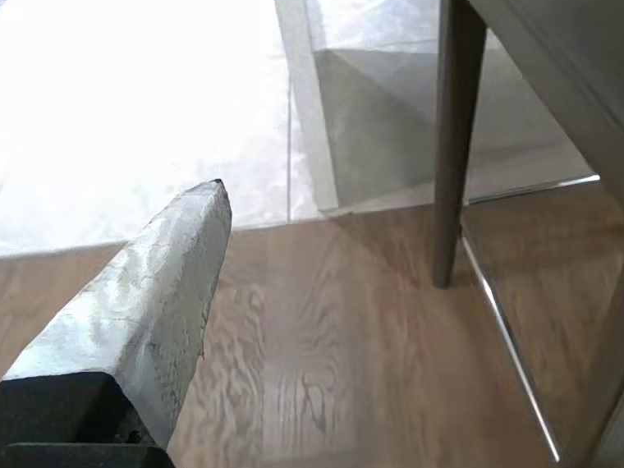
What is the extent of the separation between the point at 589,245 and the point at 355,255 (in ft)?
1.340

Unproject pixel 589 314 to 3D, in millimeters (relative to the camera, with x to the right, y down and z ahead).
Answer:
(437, 127, 778)

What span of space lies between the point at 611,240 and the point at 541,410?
0.347 metres

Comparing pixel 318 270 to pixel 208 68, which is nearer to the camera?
pixel 318 270

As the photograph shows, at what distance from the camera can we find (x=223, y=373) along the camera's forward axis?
826 millimetres

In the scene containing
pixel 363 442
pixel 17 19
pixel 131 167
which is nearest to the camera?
pixel 363 442

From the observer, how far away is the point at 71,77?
142.0cm

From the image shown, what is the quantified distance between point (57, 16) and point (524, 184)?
1450mm

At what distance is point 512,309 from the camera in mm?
810

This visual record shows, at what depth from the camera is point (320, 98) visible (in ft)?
2.768

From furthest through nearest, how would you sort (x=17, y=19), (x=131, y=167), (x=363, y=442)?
(x=17, y=19)
(x=131, y=167)
(x=363, y=442)

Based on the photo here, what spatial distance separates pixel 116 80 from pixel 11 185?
378mm

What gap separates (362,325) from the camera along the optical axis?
33.08 inches

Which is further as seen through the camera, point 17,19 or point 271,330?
point 17,19

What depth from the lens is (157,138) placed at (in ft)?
3.973

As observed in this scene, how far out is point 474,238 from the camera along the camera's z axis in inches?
35.78

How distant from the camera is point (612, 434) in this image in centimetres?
35.0

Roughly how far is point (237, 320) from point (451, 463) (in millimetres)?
394

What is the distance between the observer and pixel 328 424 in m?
0.750

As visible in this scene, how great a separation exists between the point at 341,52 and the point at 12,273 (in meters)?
0.690

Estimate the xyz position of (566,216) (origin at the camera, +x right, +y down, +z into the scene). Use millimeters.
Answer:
(463, -31, 907)

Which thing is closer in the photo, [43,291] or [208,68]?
[43,291]

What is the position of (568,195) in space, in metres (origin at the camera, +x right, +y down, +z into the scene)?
(0.483, -0.071, 0.936)
